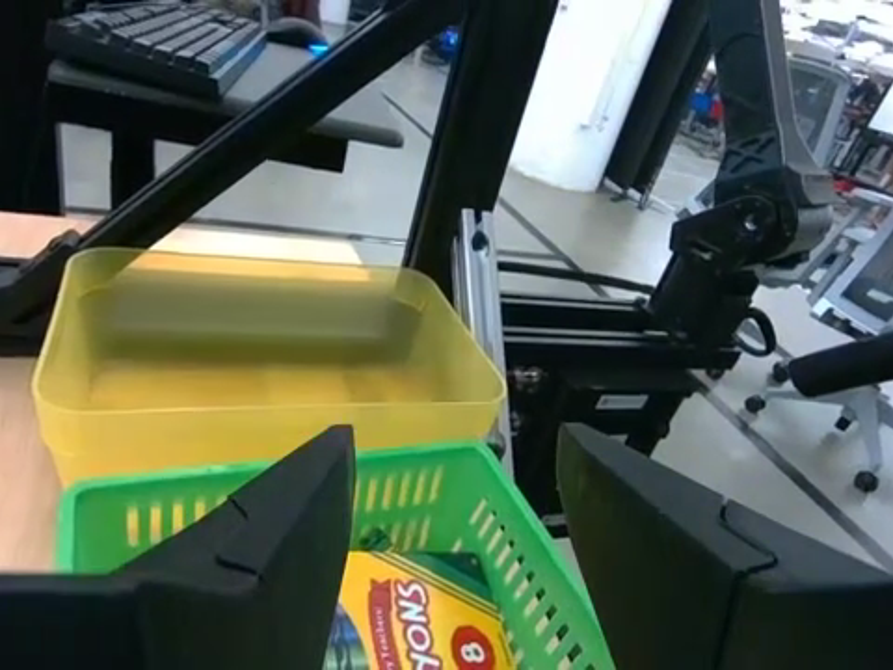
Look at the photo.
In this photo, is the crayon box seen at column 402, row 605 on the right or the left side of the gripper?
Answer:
left
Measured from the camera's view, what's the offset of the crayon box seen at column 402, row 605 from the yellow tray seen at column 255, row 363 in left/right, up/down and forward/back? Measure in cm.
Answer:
8.5 right / 7.3 down / 14.8 back
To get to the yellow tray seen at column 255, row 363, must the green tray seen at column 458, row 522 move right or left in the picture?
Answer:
left
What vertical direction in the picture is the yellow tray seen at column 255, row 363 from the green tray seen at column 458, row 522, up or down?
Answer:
up
